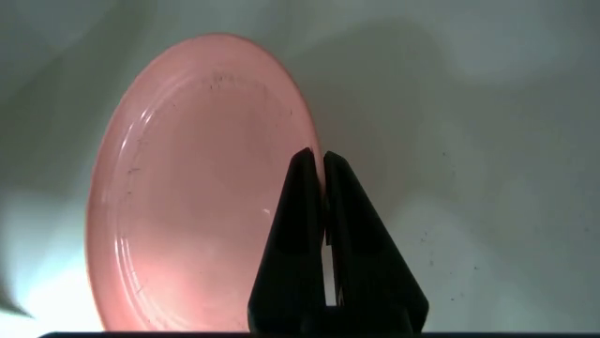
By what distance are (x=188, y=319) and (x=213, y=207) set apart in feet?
0.196

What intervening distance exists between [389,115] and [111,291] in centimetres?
19.4

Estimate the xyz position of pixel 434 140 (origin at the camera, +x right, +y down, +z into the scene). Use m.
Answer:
(0.079, -0.016, 0.172)

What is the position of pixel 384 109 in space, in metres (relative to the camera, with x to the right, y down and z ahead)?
(0.055, -0.037, 0.188)

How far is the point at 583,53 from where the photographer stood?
0.553ft

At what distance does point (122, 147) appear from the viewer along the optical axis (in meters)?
0.182

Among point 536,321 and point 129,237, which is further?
point 129,237

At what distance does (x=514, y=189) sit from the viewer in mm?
143

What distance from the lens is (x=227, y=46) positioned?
146 millimetres

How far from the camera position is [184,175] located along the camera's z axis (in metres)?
0.170

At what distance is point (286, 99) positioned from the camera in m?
0.136

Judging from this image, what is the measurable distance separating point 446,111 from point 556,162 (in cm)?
6.0

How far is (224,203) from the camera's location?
16.0cm

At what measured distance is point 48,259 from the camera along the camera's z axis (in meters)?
0.226

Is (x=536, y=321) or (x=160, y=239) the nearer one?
(x=536, y=321)

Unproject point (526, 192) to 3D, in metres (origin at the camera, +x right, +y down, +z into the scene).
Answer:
(0.109, 0.011, 0.140)

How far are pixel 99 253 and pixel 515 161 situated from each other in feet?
0.768

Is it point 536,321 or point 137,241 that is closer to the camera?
point 536,321

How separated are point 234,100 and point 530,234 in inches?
5.88

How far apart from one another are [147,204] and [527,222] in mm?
197

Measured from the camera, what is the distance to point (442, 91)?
0.611 ft
